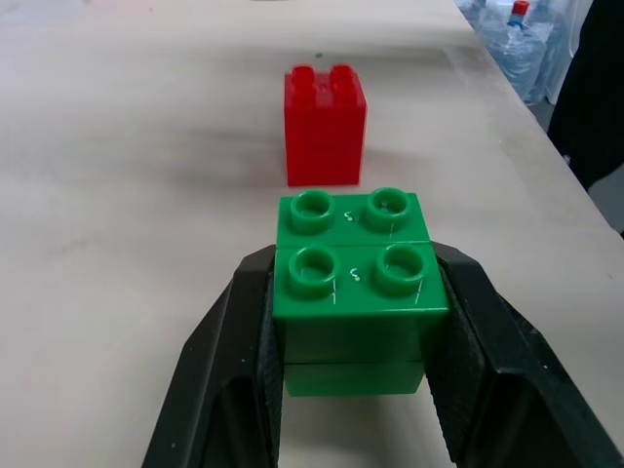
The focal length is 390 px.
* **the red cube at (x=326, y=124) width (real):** 3.0 cm
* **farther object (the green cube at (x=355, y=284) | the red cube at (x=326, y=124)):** the red cube
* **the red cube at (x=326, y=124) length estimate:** 4.7 cm
